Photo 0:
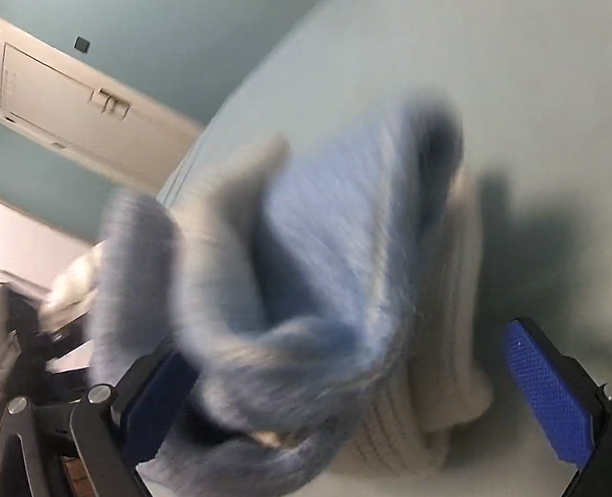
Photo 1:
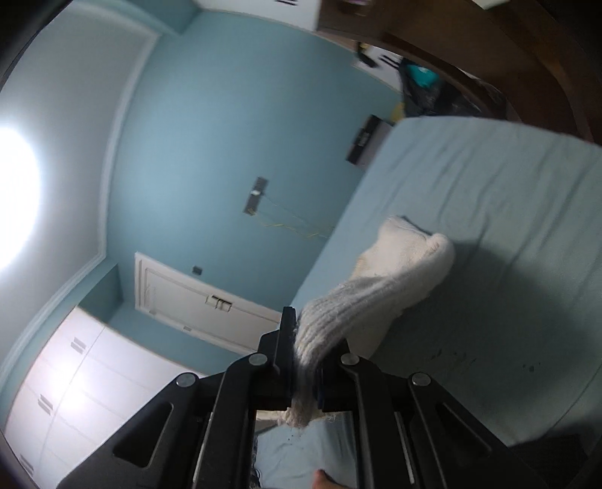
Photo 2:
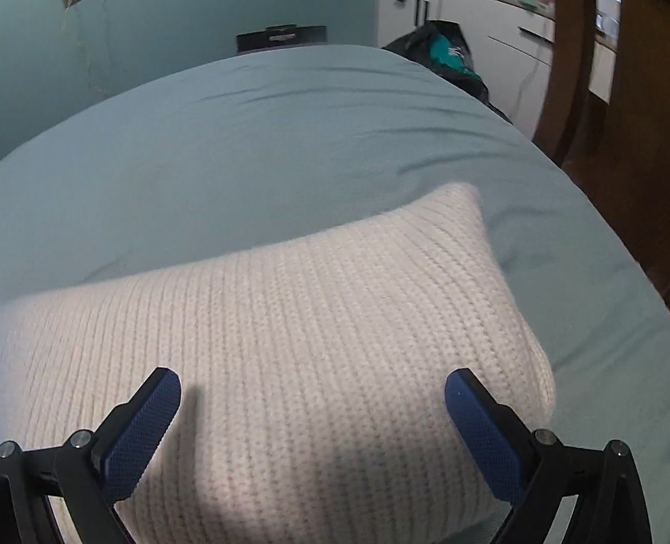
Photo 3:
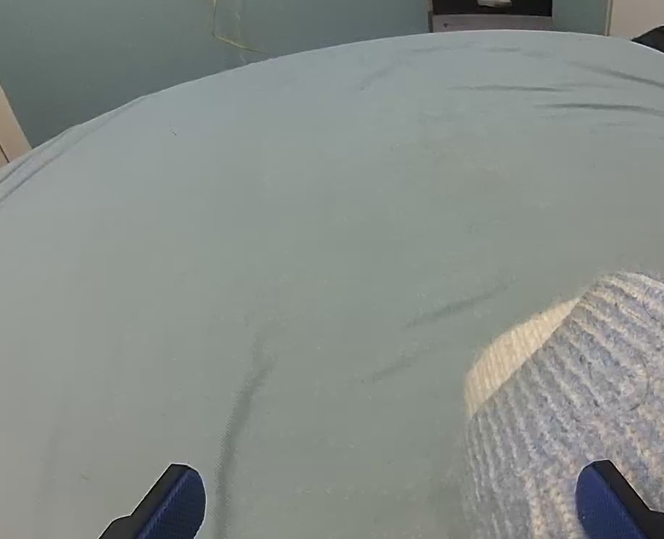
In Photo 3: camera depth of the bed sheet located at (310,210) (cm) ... 33.4
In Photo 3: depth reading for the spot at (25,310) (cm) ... 32.0
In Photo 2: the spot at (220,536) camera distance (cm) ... 7.5
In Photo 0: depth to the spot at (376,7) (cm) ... 32.2
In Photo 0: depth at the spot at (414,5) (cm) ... 26.3
